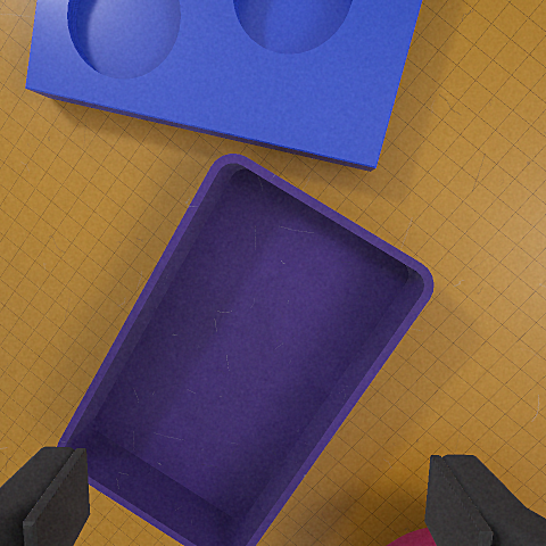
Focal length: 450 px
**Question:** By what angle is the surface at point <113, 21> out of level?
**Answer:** 0°

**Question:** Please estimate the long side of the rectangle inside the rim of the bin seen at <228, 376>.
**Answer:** 6 inches

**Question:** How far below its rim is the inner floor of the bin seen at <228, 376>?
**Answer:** 1 inch

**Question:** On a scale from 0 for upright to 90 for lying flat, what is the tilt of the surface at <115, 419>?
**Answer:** 90°

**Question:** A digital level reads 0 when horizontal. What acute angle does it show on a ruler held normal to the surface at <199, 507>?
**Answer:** 0°

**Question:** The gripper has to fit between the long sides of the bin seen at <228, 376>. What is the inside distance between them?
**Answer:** 3 inches

